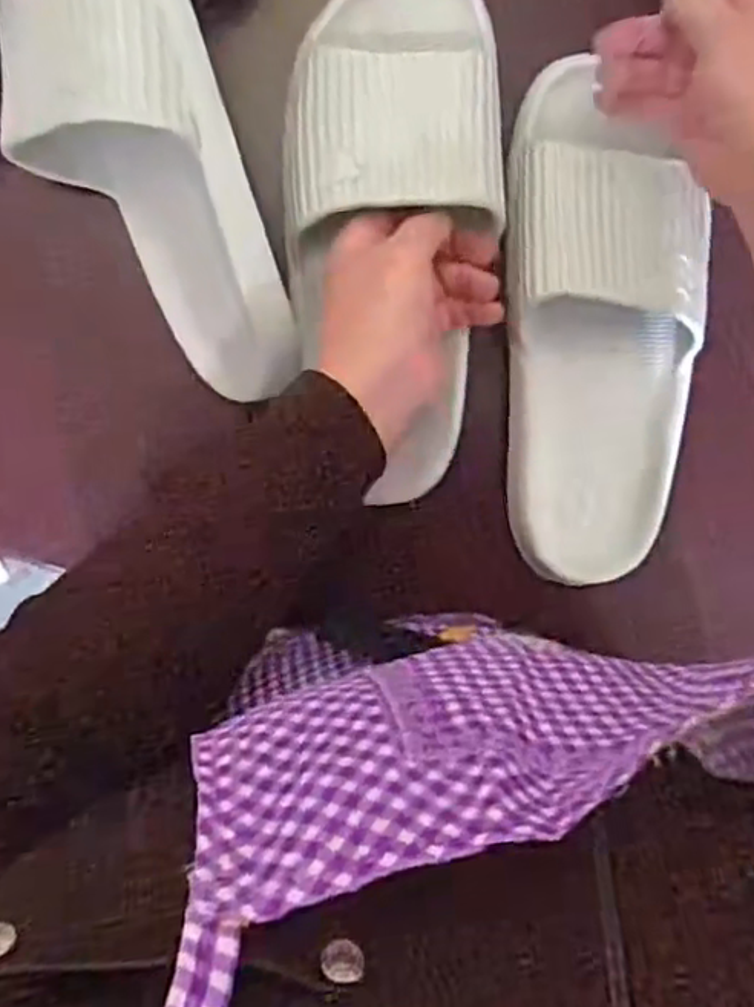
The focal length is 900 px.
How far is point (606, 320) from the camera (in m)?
0.45
